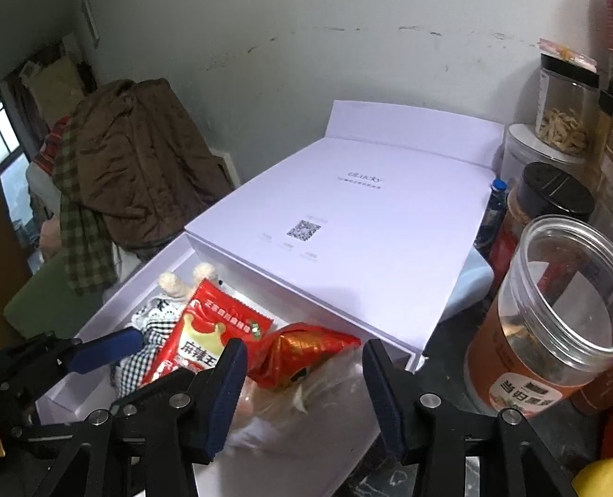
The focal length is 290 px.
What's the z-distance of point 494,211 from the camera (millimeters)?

Relative to the camera, point 494,211 sits at a depth of 211 mm.

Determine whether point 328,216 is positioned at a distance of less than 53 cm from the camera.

Yes.

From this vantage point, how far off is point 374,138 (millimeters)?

The distance from the camera to point 374,138 is 323 mm.

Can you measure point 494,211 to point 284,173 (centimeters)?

Point 494,211 and point 284,173 are 20.8 cm apart.

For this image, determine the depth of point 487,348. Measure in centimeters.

The depth of point 487,348 is 12.9 cm.

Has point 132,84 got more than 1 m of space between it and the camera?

No.

